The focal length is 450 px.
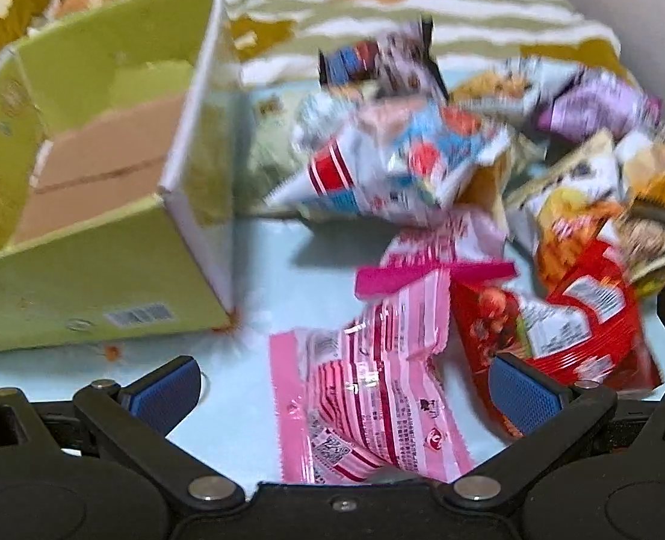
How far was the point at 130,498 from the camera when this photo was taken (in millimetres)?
55

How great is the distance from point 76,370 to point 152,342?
0.220 feet

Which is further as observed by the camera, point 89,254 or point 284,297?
point 284,297

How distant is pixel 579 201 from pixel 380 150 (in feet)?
0.465

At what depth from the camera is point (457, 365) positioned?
10.25 inches

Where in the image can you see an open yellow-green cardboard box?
[70, 194]

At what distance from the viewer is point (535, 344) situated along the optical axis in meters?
0.203

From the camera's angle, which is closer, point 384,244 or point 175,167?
point 175,167

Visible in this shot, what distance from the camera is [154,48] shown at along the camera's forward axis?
0.393 meters

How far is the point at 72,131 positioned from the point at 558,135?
49.2cm

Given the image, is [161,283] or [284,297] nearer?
[161,283]

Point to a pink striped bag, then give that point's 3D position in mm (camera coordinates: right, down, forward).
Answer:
(370, 380), at (18, 53, 209)

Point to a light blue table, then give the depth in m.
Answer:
(256, 260), 0.330 m

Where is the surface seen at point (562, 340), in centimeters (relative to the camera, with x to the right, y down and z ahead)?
(11.2, 3.5, 19.7)

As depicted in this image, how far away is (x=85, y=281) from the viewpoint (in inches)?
8.56

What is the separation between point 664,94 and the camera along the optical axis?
0.797 m

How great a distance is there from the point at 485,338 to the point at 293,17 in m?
0.876

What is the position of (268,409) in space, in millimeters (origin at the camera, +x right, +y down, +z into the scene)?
(-40, 87, 269)

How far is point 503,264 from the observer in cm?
22.0

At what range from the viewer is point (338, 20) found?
81.7 cm
